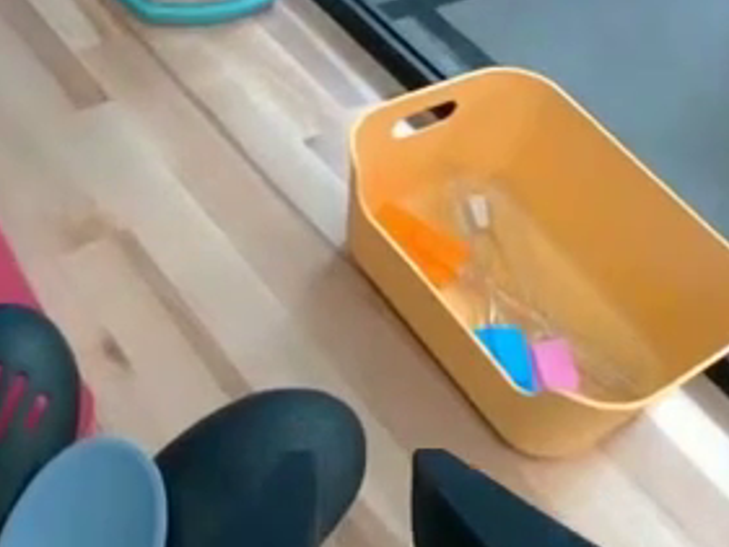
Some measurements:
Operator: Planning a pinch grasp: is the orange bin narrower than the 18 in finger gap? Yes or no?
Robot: Yes
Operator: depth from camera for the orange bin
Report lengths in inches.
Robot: 17.4
